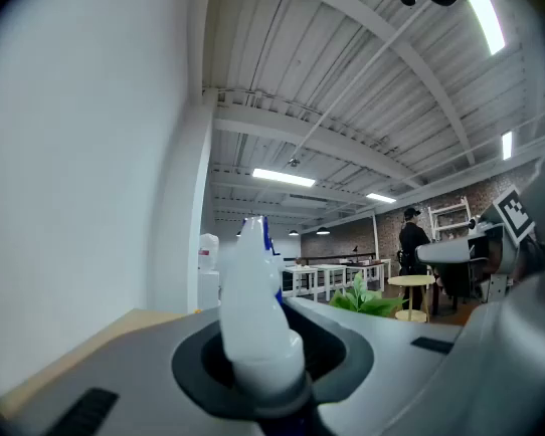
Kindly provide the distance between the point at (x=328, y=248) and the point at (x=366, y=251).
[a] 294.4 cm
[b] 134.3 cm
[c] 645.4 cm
b
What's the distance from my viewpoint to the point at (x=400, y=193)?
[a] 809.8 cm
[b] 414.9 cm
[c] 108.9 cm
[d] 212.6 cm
b
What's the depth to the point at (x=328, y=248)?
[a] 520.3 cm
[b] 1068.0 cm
a
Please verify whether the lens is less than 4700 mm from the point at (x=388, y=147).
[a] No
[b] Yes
b
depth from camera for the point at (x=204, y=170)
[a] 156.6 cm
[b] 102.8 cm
a
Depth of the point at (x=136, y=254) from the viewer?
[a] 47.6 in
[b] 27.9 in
b
